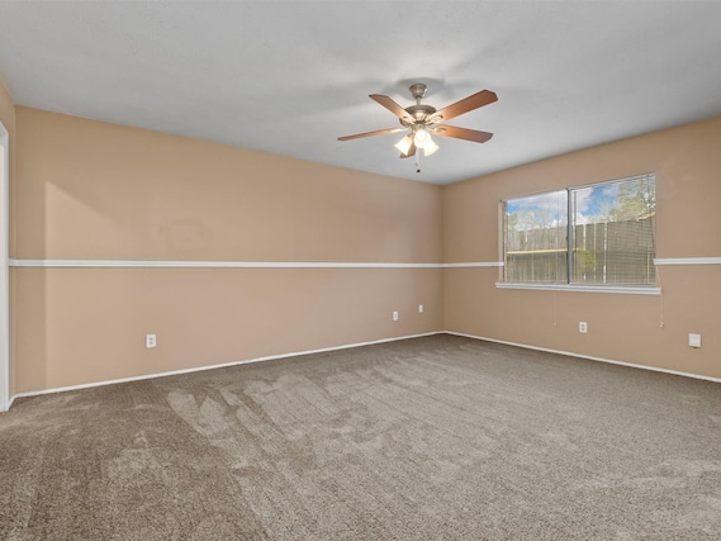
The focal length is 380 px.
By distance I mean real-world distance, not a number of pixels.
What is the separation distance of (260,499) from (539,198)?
182 inches

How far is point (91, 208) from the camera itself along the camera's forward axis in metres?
3.46

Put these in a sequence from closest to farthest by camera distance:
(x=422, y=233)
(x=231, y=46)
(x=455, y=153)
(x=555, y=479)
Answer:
(x=555, y=479)
(x=231, y=46)
(x=455, y=153)
(x=422, y=233)

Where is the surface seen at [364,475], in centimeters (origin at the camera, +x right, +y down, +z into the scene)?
(2, 104, 191)

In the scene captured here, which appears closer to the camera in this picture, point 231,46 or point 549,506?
point 549,506

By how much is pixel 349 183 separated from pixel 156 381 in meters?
3.22

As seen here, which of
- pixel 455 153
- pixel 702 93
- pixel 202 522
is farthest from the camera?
pixel 455 153

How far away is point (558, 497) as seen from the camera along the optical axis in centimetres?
171

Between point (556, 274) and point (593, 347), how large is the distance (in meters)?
0.95

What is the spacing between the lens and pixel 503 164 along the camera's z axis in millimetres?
4853

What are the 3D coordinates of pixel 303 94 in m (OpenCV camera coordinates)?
(-0.44, -1.38, 2.97)

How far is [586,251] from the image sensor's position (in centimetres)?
437

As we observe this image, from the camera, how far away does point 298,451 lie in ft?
7.14

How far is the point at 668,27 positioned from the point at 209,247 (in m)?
4.03

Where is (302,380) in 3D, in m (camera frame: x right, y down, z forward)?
(-0.54, 1.03, 3.56)

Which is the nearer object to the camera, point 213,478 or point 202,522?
point 202,522

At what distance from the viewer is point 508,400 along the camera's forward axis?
2954 millimetres

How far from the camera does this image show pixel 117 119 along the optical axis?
3.47 meters

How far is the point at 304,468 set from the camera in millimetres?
1993

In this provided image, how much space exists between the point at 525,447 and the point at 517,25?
240 cm

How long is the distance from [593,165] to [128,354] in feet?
17.1

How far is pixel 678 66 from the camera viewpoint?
8.26 ft
